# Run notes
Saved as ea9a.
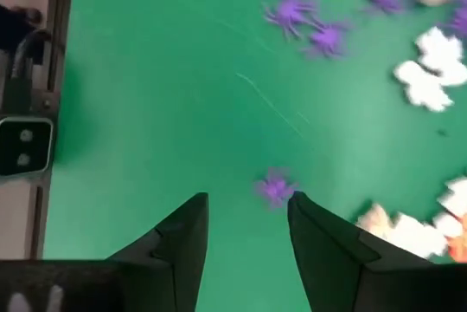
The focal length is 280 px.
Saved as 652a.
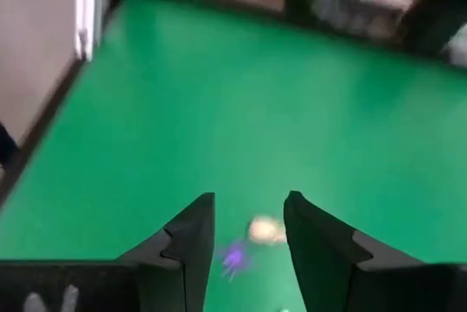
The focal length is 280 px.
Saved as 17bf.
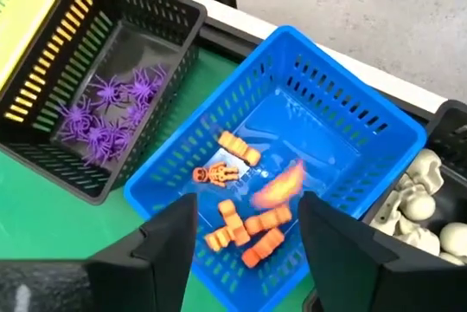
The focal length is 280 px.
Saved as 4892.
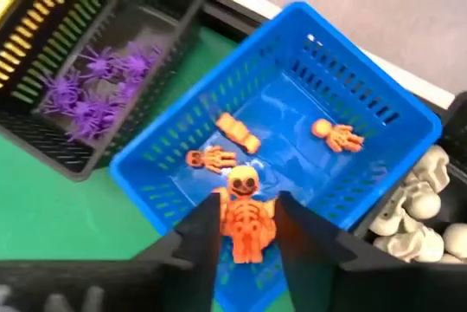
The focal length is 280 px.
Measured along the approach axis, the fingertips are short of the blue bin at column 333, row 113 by 111 mm.
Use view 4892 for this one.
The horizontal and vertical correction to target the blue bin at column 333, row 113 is 73 mm right and 13 mm up.
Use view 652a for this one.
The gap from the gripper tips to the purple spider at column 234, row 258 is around 139 mm.
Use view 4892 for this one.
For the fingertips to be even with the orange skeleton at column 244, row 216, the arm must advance 46 mm.
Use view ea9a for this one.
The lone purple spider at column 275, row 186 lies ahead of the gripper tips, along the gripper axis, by 83 mm.
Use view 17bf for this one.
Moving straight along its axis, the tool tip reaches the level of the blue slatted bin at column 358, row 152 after 106 mm.
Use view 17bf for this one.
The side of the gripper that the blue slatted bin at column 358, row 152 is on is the right.
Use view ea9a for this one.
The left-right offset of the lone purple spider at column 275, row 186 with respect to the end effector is 28 mm right.
